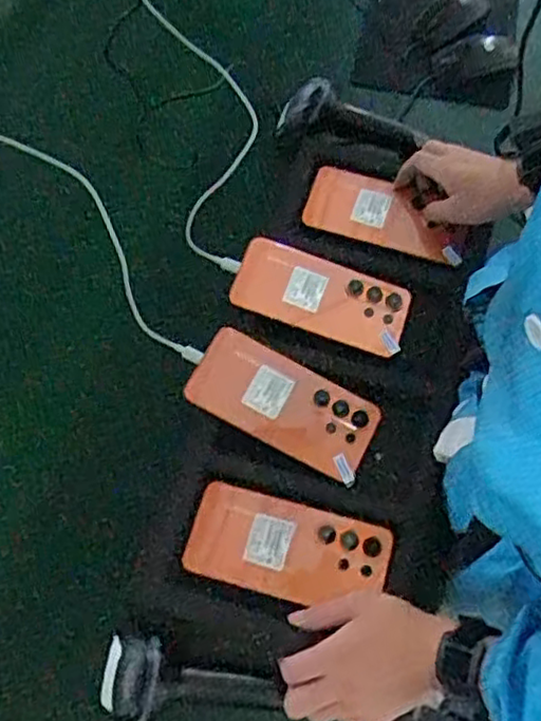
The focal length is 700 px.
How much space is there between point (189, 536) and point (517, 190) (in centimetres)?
42.2

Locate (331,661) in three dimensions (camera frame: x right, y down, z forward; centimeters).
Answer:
(4.7, 22.8, 55.5)

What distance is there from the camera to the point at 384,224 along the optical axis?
0.719 m

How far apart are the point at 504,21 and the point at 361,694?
31.15 inches

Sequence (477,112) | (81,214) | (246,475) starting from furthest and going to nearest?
(477,112), (246,475), (81,214)

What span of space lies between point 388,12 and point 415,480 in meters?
0.601

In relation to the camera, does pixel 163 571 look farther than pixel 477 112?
No

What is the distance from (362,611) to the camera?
56.6 centimetres

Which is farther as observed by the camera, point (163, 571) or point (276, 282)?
point (276, 282)

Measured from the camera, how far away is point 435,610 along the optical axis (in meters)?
0.577

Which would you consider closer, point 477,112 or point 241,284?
point 241,284

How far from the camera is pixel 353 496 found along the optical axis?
24.82 inches

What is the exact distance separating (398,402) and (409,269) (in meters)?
0.143

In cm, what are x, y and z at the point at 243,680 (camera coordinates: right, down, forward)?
(-2.0, 25.1, 58.3)

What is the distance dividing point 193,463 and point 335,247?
255 millimetres

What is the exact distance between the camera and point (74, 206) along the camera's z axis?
1.830ft

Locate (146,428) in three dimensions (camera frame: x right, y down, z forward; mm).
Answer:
(-106, 57, 623)

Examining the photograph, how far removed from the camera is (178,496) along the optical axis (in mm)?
625

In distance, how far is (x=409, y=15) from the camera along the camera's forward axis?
86.4cm

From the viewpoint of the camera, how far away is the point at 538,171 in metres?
0.606

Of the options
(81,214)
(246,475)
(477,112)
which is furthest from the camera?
(477,112)

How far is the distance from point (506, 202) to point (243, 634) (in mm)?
440

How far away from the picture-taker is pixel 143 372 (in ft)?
2.055
